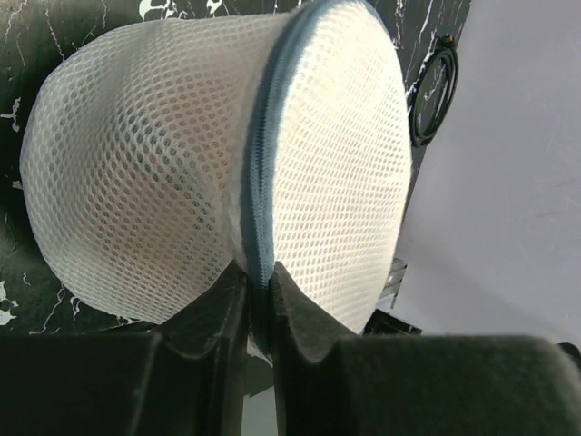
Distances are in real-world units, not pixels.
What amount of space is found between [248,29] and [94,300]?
143 mm

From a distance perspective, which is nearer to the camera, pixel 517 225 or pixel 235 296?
pixel 235 296

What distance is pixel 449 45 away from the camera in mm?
586

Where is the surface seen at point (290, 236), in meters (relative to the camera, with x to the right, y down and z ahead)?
(0.000, 0.007, 0.152)

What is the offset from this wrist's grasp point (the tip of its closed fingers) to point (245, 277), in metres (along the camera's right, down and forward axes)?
(-0.002, 0.000, -0.025)

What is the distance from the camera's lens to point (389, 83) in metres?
0.194

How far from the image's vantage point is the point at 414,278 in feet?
2.396

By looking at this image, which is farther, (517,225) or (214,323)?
(517,225)

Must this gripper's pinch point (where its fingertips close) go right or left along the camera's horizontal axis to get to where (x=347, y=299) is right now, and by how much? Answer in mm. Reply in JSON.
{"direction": "right", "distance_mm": 41}

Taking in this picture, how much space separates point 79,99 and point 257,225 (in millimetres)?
104

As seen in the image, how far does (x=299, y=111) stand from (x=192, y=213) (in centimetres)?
5.2

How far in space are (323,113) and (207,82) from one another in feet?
0.150

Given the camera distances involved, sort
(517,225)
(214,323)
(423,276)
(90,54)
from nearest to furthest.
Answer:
(214,323) < (90,54) < (517,225) < (423,276)

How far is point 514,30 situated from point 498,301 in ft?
1.396

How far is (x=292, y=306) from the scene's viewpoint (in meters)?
0.097

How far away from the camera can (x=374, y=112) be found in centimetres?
18.9

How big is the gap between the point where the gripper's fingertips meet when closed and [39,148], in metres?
0.108

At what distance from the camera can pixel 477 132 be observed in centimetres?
66.1

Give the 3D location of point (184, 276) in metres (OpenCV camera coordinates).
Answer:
(-0.041, 0.023, 0.151)

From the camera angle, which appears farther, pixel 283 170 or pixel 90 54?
pixel 90 54

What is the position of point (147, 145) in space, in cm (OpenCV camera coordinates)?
(-5.1, -2.6, 13.8)

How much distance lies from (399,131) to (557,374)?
7.52 inches

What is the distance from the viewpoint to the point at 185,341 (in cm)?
7.3

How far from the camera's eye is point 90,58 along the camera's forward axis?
16.9 centimetres

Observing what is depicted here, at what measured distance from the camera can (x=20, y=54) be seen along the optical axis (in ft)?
0.567

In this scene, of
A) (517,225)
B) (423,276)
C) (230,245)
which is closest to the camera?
(230,245)

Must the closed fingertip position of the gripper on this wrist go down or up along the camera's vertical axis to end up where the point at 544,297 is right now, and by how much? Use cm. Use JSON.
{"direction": "down", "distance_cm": 10.1}
